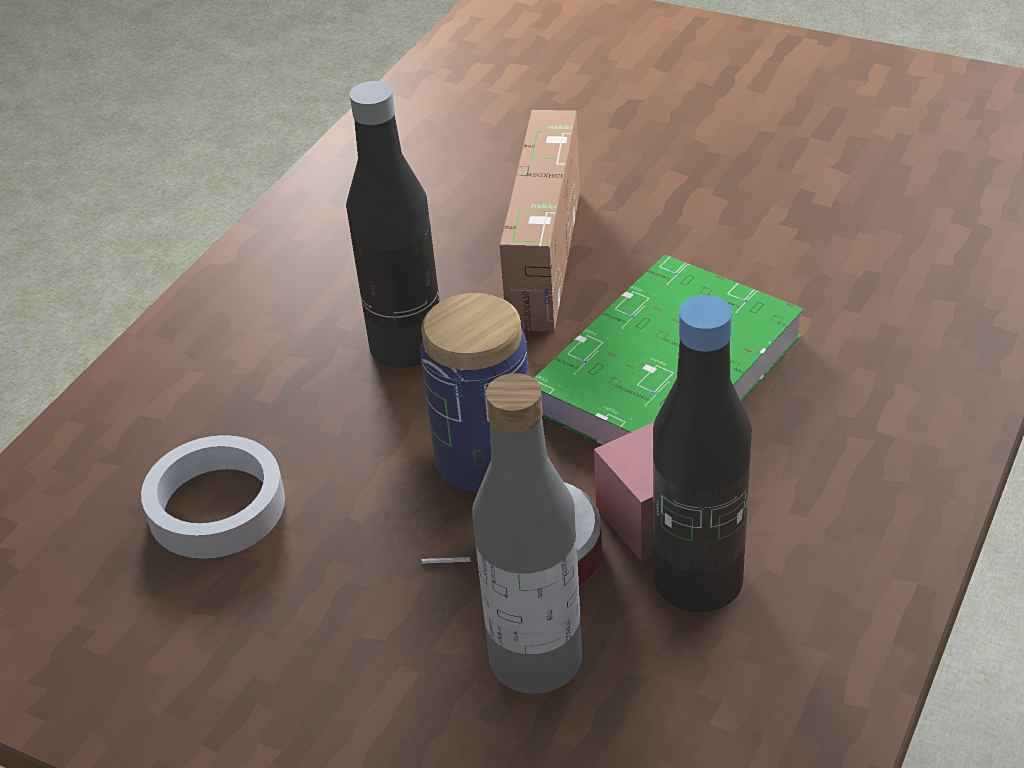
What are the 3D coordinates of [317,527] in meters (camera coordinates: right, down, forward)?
(-0.137, 0.101, 1.097)

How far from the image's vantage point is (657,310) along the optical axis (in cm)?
120.8

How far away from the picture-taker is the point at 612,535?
107.4 centimetres

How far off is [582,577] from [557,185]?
0.353 m

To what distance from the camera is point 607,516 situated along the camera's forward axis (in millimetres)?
1081

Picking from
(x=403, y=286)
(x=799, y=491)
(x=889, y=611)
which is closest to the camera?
(x=889, y=611)

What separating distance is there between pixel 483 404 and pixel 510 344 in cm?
4.7

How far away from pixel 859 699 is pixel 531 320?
1.366 feet

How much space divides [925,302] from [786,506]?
0.835 ft

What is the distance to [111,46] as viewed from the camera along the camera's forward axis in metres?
3.097

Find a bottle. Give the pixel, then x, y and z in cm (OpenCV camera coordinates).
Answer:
[701,468], at (11.3, 5.1, 93.0)

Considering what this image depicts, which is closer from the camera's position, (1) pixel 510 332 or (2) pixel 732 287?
(1) pixel 510 332

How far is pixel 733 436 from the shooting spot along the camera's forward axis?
92.6 cm

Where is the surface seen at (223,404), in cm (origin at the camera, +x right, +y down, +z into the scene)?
(-22.2, 1.6, 119.9)

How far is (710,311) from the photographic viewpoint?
887mm

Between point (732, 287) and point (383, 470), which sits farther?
point (732, 287)

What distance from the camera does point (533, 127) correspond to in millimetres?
1303

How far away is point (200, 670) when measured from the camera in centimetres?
101.0
